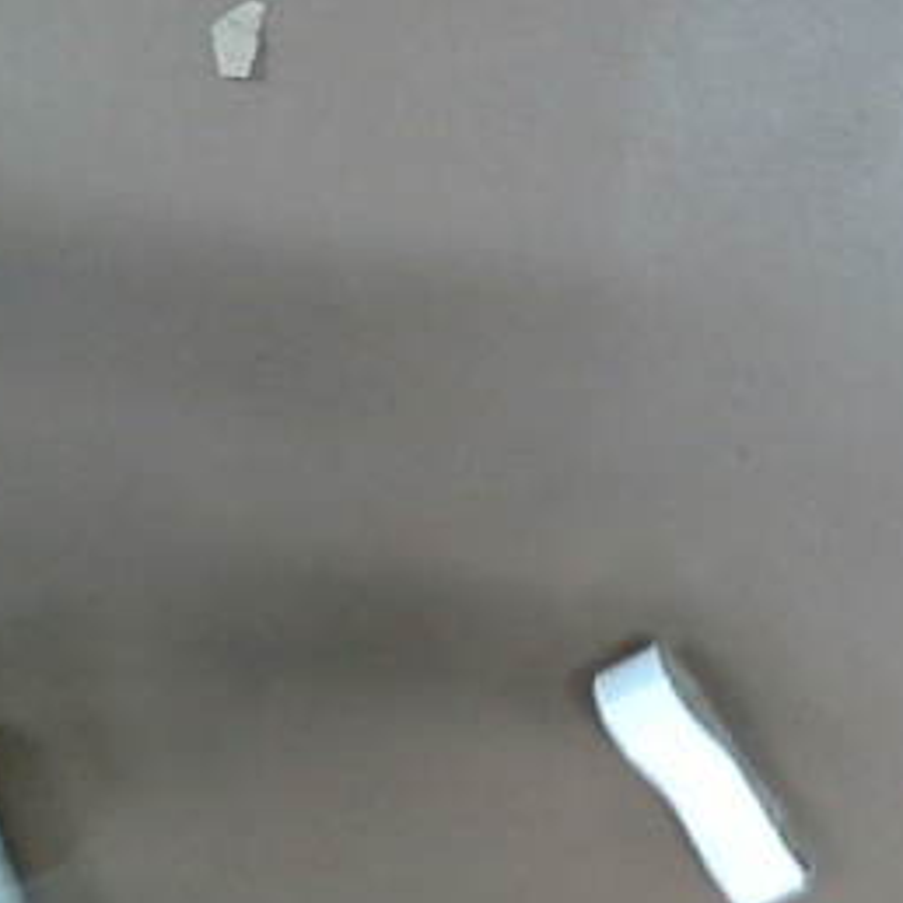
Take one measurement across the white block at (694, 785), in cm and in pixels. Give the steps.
True span ≈ 2.3 cm
Opposite edges: (665, 806), (743, 753)
Span in pixels = √((743 − 665)² + (806 − 753)²) = 94 px
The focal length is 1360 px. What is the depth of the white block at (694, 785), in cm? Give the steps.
Depth = focal length × true span / span in pixels = 1360 × 2.3 / 94 = 33.3 cm
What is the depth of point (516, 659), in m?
0.339
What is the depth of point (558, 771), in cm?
34.5
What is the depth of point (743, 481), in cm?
32.8
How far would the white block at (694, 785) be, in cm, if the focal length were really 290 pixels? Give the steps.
Depth = focal length × true span / span in pixels = 290 × 2.3 / 94 = 7.1 cm
